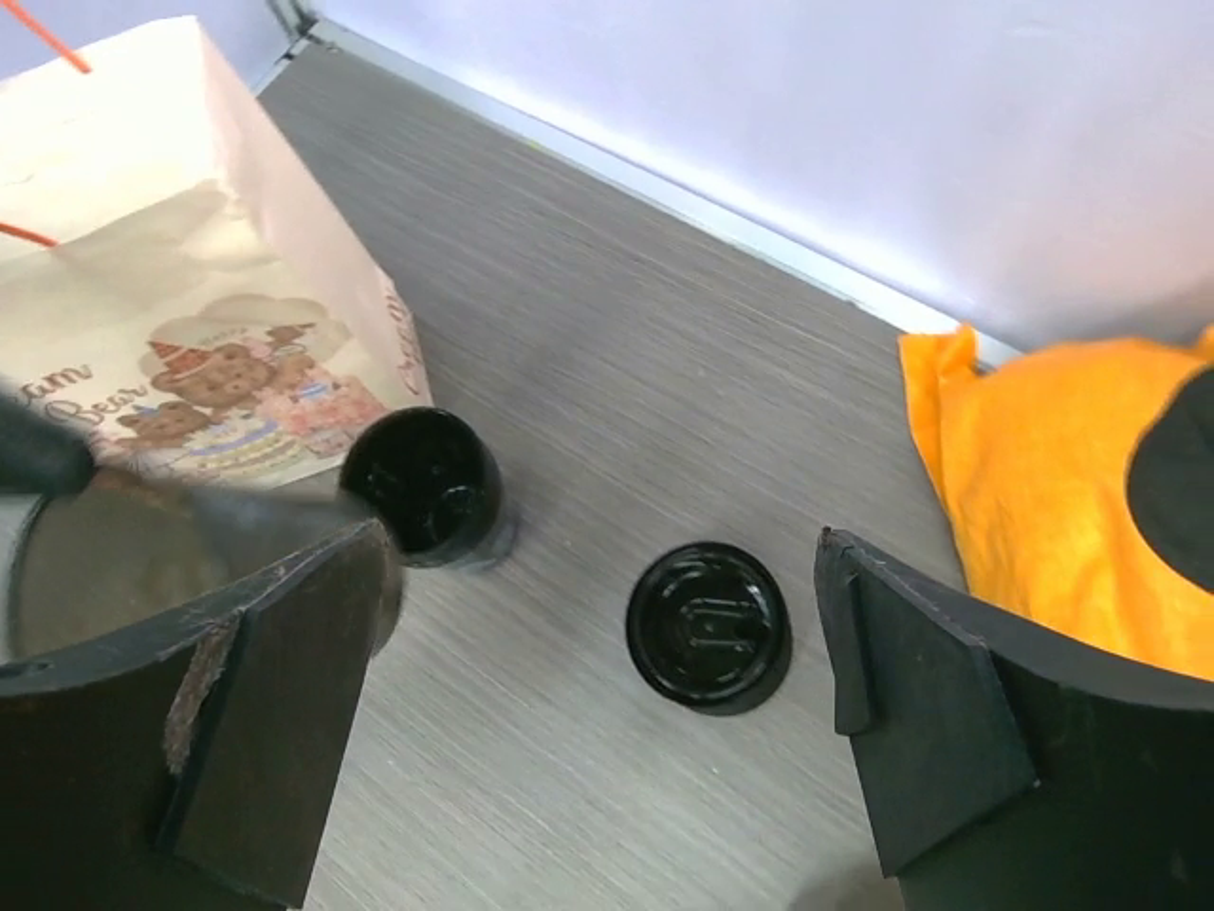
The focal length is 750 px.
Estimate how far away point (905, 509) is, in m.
0.50
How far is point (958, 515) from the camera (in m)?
0.46
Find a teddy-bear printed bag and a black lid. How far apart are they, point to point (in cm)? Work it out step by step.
Teddy-bear printed bag: at (209, 323), depth ≈ 38.9 cm
Black lid: at (710, 634), depth ≈ 42.0 cm
Gap in the image plane ≈ 31.8 cm
Depth gap = 42.0 - 38.9 = 3.1 cm
Total distance = √(gap in the image plane² + depth gap²) = √(31.8² + 3.1²) = 32.0 cm
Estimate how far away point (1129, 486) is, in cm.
35.5
